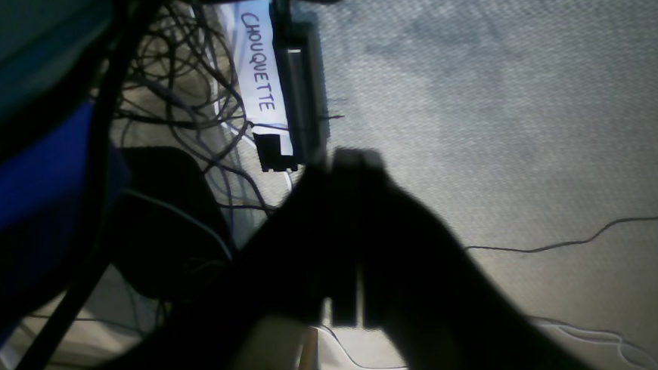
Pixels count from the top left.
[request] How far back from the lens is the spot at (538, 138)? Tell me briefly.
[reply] Close to 428 mm.
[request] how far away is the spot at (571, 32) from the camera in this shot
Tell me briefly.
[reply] Its depth is about 359 mm.
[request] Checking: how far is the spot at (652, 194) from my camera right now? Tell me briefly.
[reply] About 458 mm from the camera.
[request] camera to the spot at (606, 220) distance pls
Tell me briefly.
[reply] 487 mm.
